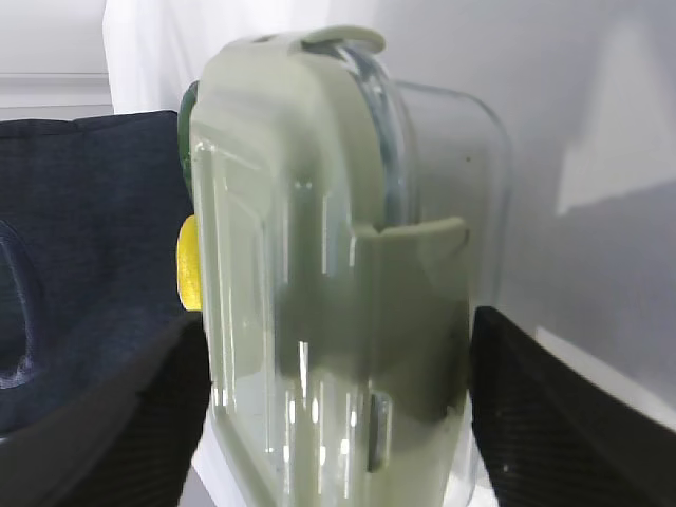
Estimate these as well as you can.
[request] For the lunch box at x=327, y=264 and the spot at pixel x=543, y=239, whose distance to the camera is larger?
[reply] The spot at pixel x=543, y=239.
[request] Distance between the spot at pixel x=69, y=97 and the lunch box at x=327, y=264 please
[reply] 47.6 inches.
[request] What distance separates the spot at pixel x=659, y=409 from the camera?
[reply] 4.2 inches.
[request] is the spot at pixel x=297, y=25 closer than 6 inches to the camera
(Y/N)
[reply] N.
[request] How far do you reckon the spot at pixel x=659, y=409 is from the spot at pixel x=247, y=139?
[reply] 4.0 inches.
